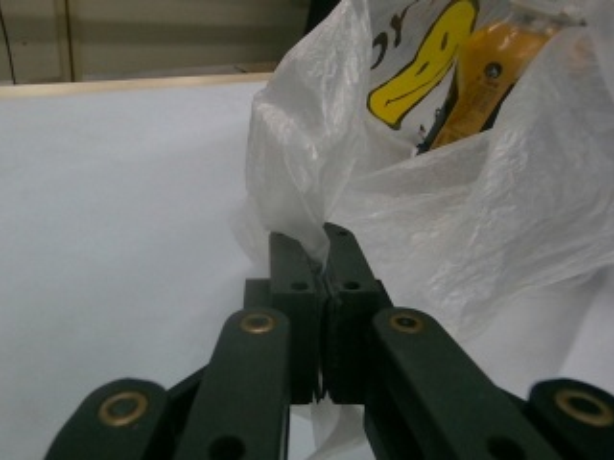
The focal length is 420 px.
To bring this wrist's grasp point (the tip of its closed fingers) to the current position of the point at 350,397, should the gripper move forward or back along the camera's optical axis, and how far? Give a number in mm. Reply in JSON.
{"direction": "back", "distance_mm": 32}

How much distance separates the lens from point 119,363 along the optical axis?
0.585ft

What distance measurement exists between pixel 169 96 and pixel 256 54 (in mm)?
1595

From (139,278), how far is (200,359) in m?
0.059

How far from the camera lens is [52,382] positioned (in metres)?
0.163

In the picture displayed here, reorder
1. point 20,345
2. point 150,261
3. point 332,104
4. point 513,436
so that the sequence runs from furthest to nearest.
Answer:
point 150,261 > point 20,345 > point 332,104 > point 513,436

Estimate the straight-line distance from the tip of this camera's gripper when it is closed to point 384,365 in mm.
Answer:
50

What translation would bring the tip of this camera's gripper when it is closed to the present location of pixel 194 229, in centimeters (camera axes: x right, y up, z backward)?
(-7.1, 0.8, -14.6)

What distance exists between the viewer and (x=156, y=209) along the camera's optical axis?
0.264m

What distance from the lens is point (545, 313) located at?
0.294 meters

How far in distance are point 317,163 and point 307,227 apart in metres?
0.021

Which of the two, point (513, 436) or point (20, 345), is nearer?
point (513, 436)

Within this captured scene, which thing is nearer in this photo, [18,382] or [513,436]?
[513,436]

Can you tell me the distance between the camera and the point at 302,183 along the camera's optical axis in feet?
0.383

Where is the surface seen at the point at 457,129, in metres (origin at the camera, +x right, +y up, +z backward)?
(0.109, 0.073, -0.314)

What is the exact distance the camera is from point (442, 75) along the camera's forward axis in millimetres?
312

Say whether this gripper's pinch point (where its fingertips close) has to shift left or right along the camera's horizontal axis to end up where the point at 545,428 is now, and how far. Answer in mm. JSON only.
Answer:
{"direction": "right", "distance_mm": 32}

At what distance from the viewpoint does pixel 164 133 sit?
33.9cm

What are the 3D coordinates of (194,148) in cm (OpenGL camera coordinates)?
(-9.2, 6.7, -33.4)

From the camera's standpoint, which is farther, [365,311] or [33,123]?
[33,123]

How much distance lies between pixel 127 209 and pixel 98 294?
71 mm

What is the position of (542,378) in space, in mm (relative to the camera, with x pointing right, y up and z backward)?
(132, -84, -246)

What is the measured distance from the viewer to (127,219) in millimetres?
250

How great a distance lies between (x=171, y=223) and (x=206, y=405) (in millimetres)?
220

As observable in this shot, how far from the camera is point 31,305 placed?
187mm

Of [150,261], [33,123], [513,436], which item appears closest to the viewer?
[513,436]

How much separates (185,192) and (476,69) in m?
0.218
